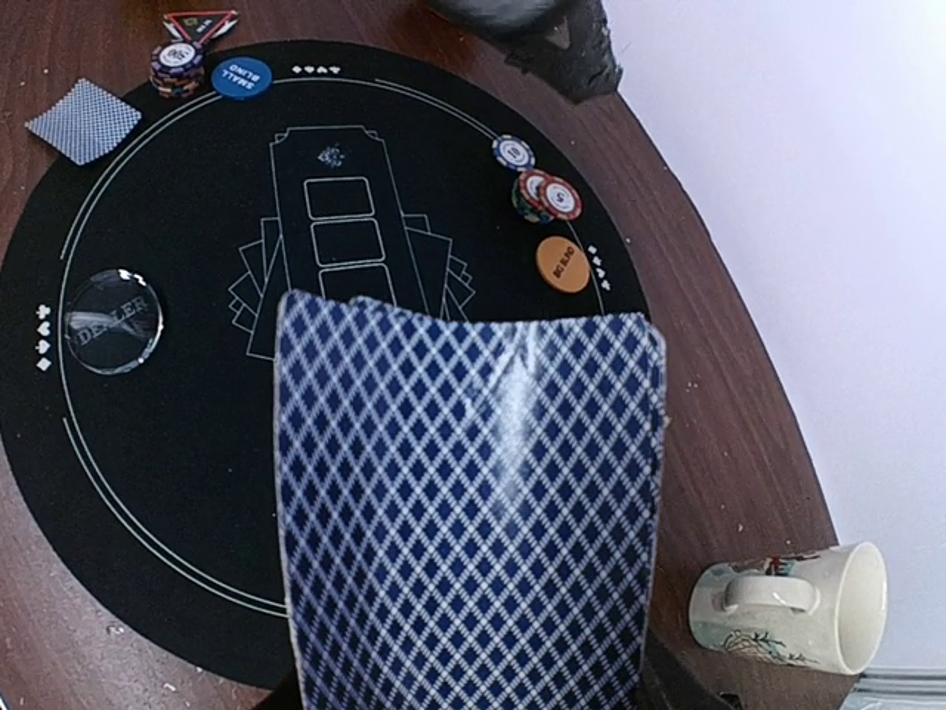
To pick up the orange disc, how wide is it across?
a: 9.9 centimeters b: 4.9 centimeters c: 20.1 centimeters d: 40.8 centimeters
b
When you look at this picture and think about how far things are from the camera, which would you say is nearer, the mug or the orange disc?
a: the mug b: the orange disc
a
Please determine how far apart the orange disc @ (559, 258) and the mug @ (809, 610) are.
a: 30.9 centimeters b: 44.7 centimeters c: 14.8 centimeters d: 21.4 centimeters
a
